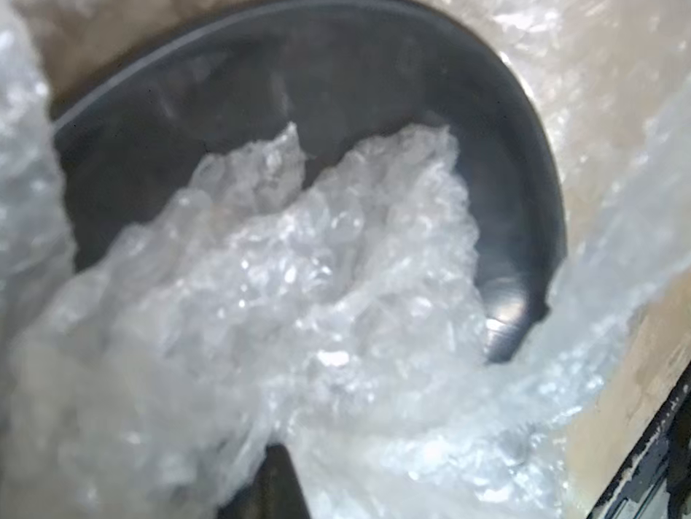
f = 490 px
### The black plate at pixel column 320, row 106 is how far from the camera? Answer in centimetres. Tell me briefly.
The black plate at pixel column 320, row 106 is at a depth of 8.6 cm.

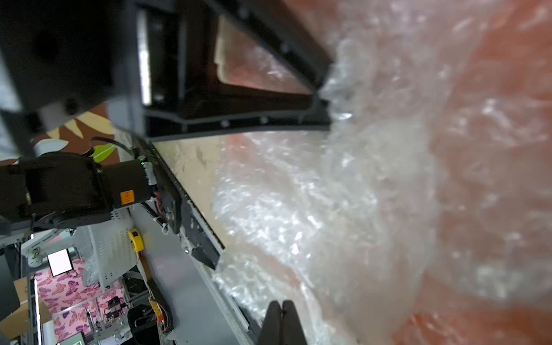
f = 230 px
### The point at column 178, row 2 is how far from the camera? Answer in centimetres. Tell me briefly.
The point at column 178, row 2 is at a depth of 6.6 cm.

